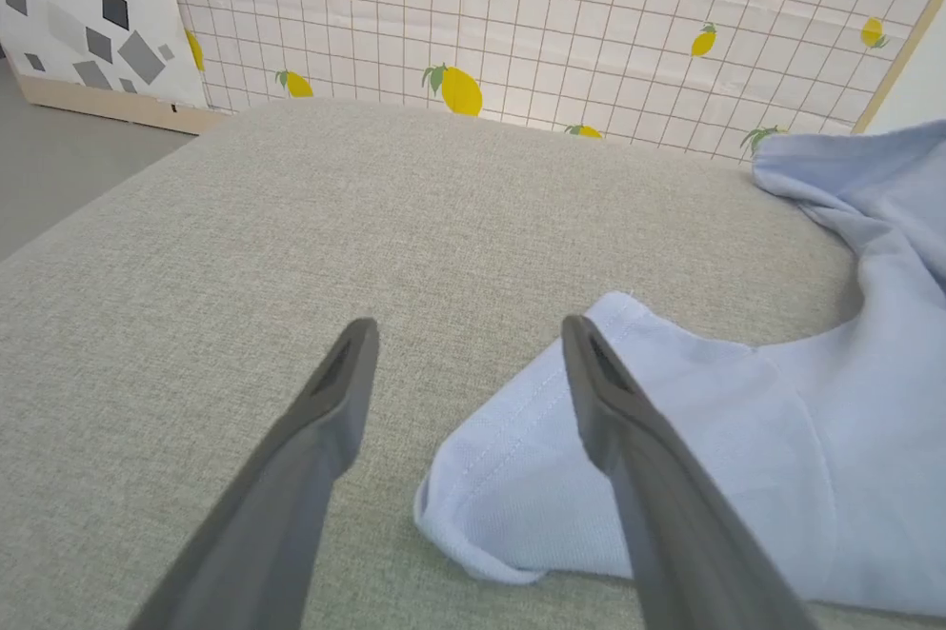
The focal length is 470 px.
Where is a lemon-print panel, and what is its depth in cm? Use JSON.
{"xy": [606, 30], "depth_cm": 75.3}
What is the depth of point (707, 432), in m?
0.152
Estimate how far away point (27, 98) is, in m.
1.127
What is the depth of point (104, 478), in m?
0.149
